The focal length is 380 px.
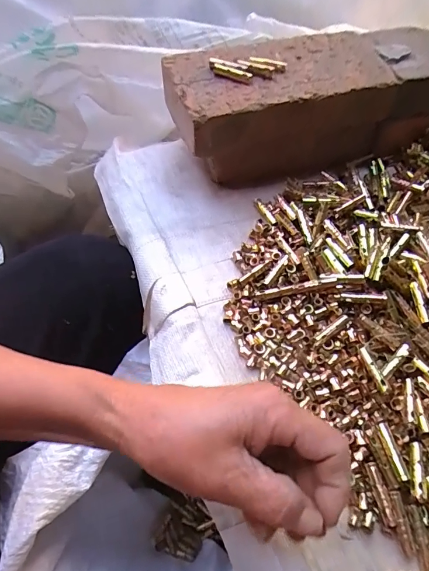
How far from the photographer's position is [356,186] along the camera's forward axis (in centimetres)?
43.3

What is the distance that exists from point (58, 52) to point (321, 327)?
0.46 m

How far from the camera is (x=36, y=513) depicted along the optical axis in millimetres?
306

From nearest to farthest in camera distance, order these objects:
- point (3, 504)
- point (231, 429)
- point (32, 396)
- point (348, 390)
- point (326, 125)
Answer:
1. point (231, 429)
2. point (32, 396)
3. point (348, 390)
4. point (3, 504)
5. point (326, 125)

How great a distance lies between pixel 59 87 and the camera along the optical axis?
1.699 ft

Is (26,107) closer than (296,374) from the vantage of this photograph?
No

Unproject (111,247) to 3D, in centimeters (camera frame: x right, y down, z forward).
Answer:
(-10.7, -4.0, 39.4)

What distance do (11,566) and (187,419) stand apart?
0.22m

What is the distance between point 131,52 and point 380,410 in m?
0.47

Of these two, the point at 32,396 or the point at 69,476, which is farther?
the point at 69,476

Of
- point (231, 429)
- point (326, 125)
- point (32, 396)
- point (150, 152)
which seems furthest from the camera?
point (150, 152)

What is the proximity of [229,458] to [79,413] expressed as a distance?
0.09 m

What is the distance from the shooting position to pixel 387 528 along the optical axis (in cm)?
26.1

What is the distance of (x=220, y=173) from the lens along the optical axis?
1.426 feet

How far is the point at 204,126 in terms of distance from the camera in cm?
36.5

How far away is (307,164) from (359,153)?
0.07 meters

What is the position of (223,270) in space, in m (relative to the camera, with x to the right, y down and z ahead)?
(0.009, -0.015, 0.382)

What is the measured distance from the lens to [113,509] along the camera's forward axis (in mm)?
459

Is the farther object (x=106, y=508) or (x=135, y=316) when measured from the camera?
(x=106, y=508)

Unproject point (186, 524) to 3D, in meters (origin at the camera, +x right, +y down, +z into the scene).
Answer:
(-0.041, 0.350, 0.551)

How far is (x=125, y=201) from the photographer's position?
42.8cm

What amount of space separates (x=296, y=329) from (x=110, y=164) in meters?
0.31

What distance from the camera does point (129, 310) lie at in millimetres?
393
